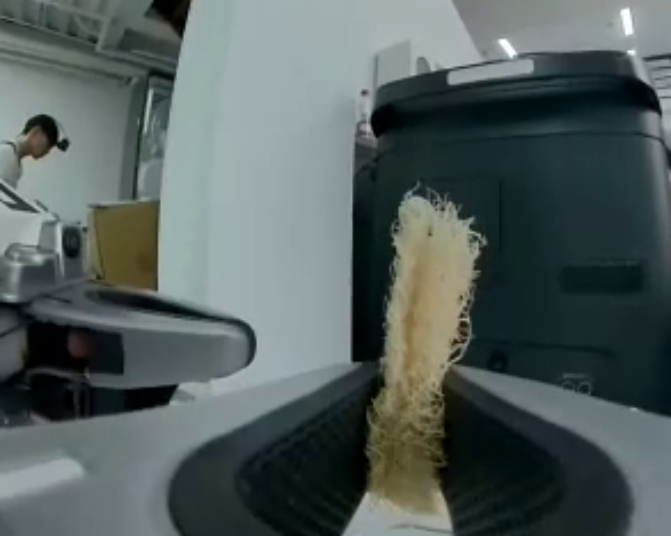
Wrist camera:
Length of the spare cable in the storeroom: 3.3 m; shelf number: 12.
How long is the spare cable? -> 3.3 m
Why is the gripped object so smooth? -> It isn't smooth; it has a rough, frayed surface with many curly fibres.
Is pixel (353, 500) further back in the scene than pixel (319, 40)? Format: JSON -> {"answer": false}
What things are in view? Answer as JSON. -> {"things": ["gripper jaws", "pale fibrous strip", "large dark bin", "white wall or pillar", "brown box", "grey robotic equipment", "person", "ceiling lights"]}
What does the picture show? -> A gripper holds up a pale, frayed fibrous strip in front of a large dark bin, with a person and grey equipment off to the left.
